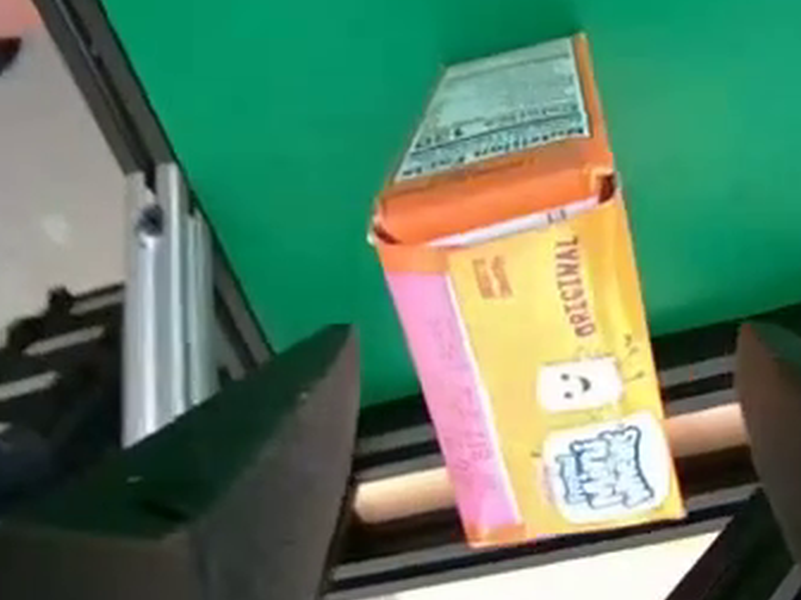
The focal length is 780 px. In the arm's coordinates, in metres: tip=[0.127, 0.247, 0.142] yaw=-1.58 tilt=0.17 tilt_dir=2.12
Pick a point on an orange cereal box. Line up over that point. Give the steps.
Orange cereal box: at (523, 346)
Where the gripper would land: (577, 311)
Gap right in the image ≈ -0.008 m
Gap up in the image ≈ -0.007 m
Image right, in the arm's axes = (cos(yaw), sin(yaw)) = (cos(-1.58), sin(-1.58)) = (-0.009, -1.000)
Image up, in the arm's axes = (-sin(yaw), cos(yaw)) = (1.000, -0.009)
Move = gap right × image right + gap up × image up = -0.008 × (-0.009, -1.000) + (-0.007) × (1.000, -0.009) = (-0.007, 0.008) m
Goal = tip + move = (0.127, 0.247) + (-0.007, 0.008) = (0.120, 0.255) m
Distance to move = √((-0.007)² + 0.008²) = 0.011 m
Lined up before the move (within 0.02 m)? 0.011 < 0.02, so yes
